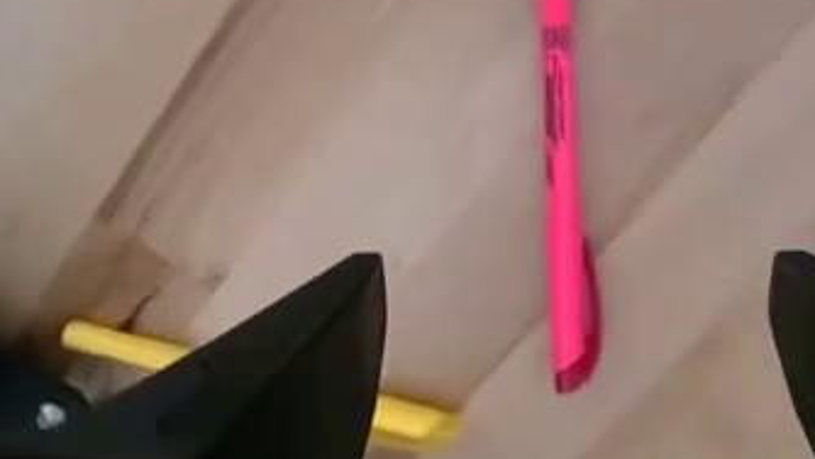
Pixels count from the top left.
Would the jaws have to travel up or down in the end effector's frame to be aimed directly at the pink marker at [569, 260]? down
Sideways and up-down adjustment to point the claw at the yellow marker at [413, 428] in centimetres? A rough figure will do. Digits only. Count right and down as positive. (-4, +12)
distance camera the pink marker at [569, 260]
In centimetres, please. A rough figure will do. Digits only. 25
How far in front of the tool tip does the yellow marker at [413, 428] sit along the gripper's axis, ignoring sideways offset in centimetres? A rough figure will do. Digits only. 12
